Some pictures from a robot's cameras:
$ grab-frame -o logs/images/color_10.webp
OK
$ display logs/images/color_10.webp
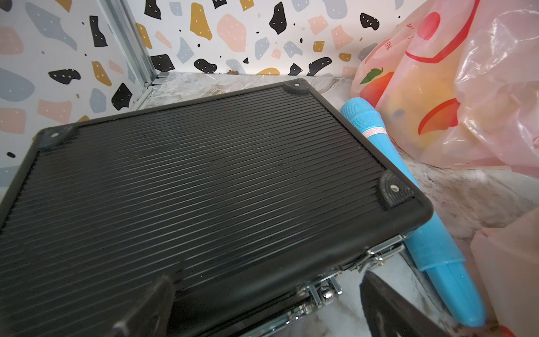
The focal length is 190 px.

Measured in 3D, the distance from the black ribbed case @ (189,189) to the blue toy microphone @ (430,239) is 19.4 cm.
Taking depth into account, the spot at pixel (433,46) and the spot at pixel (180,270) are 29.2 cm apart.
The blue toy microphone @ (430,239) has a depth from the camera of 15.1 cm.
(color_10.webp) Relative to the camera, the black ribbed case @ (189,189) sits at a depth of 14.2 cm.
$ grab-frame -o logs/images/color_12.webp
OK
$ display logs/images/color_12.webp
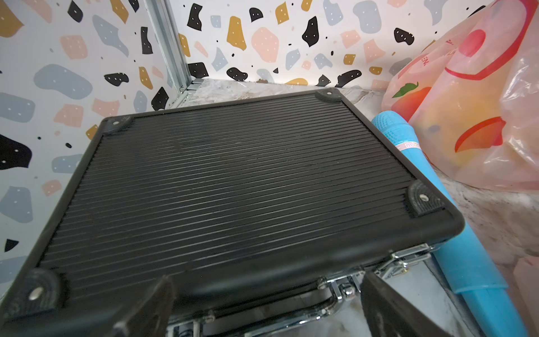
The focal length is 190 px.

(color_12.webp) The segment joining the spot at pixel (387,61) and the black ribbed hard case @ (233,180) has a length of 40.3 cm.
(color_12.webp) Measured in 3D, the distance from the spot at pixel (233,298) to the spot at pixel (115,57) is 40.3 cm.
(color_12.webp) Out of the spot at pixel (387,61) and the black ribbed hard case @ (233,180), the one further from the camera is the spot at pixel (387,61).
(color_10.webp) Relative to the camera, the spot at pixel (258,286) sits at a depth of 10.3 cm.
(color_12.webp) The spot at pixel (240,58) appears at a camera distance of 39.9 cm.
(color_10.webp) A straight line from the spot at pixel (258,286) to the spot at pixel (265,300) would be 0.7 cm long.
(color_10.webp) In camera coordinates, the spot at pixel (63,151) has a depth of 16.7 cm.
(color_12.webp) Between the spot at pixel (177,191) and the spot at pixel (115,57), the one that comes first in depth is the spot at pixel (177,191).
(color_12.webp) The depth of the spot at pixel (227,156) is 17.4 cm.
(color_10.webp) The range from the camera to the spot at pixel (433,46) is 19.2 cm.
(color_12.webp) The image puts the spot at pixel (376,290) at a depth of 7.7 cm.
